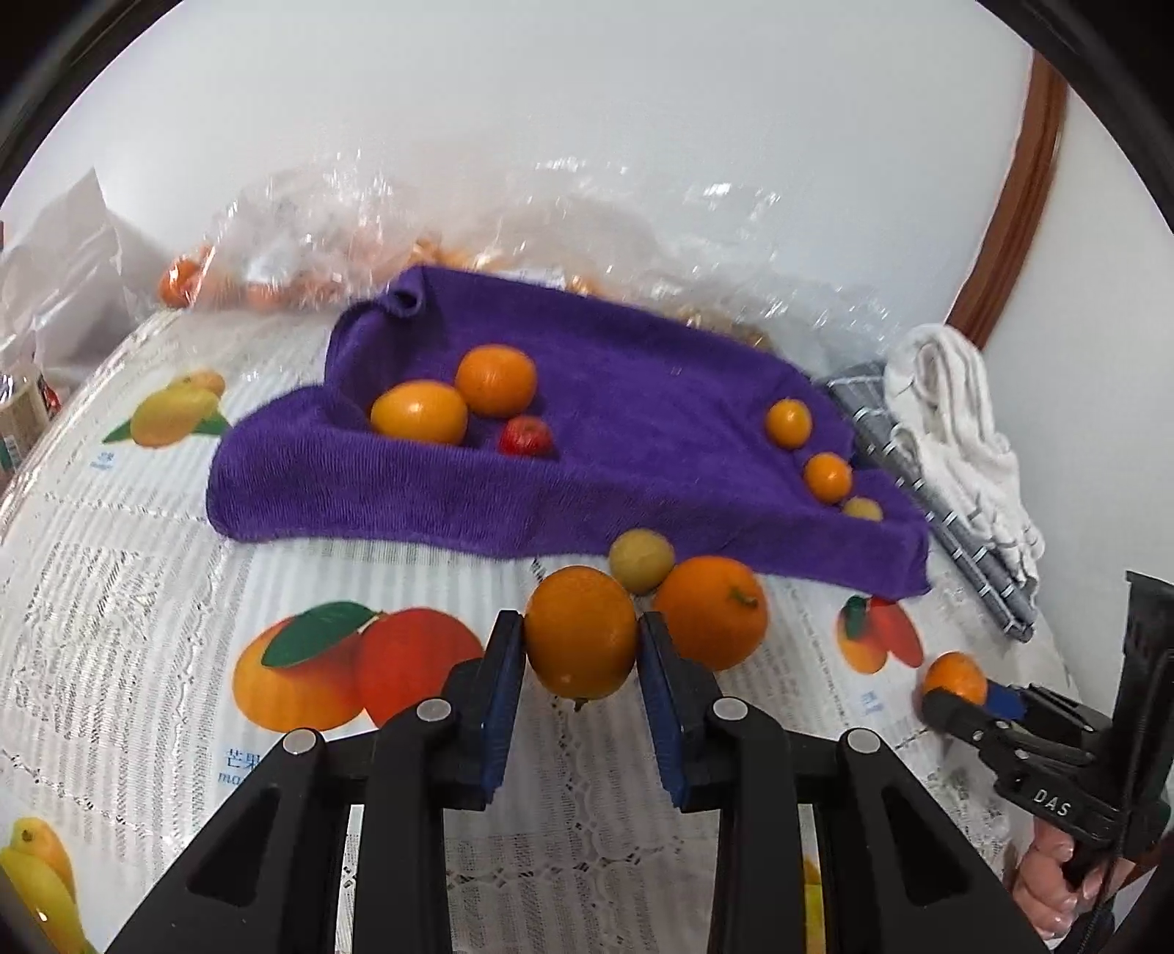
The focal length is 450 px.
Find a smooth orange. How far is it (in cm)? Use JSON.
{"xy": [495, 376], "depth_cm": 20.4}
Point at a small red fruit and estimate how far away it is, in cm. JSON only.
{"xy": [527, 435], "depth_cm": 19.0}
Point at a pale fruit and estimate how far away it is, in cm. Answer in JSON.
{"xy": [642, 558], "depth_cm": 16.1}
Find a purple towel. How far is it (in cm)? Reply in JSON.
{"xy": [654, 409], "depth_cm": 27.6}
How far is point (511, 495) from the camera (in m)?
0.154
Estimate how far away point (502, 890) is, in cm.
8.7
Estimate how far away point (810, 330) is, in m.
0.370
